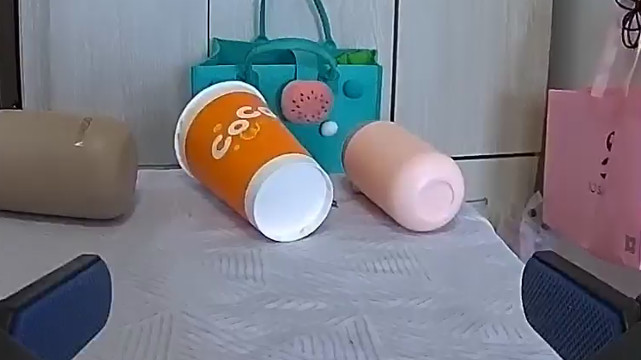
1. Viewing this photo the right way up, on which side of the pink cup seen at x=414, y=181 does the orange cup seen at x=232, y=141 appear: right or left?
left
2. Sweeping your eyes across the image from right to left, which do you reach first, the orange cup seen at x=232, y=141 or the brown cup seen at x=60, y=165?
the orange cup
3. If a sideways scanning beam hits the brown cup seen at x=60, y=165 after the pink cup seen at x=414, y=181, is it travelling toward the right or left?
left
